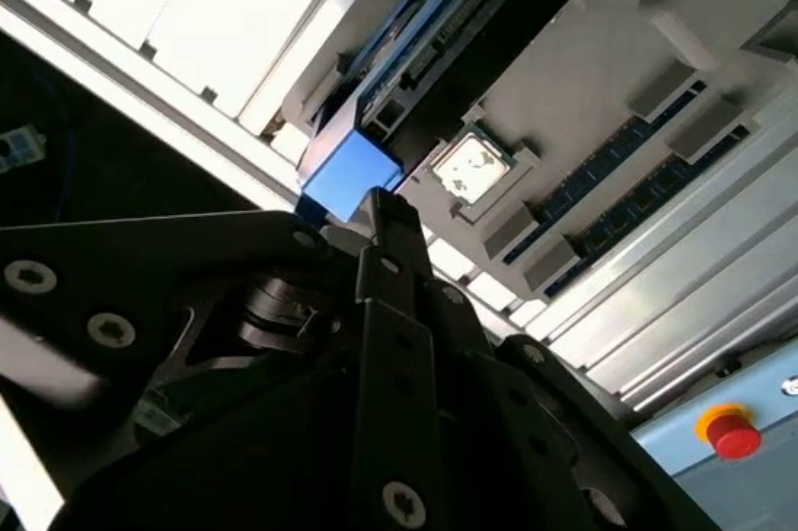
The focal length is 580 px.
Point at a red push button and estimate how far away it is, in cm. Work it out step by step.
Location: (733, 435)
Endpoints: (717, 450), (750, 422)
Size in the image = sqrt((750 - 717)^2 + (450 - 422)^2) = 43 px
True size: about 2.8 cm
Distance from the camera = focal length * true size / size in the image = 580 * 2.8 / 43 = 37.8 cm
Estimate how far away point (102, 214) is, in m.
1.28
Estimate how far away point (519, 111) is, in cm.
31.4
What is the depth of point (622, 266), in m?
0.37
